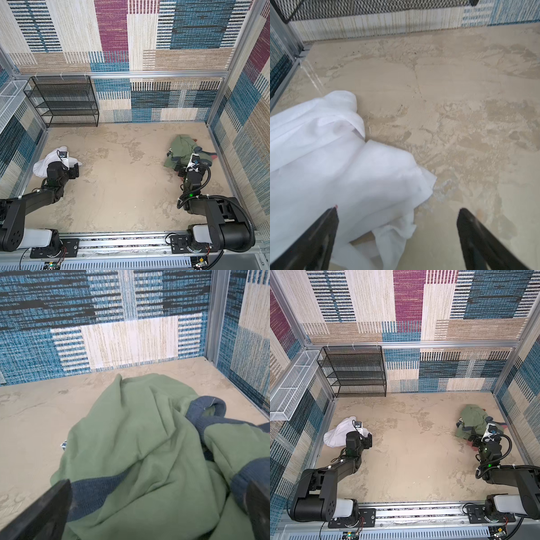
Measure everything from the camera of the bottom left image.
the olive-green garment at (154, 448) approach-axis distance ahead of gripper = 5.0cm
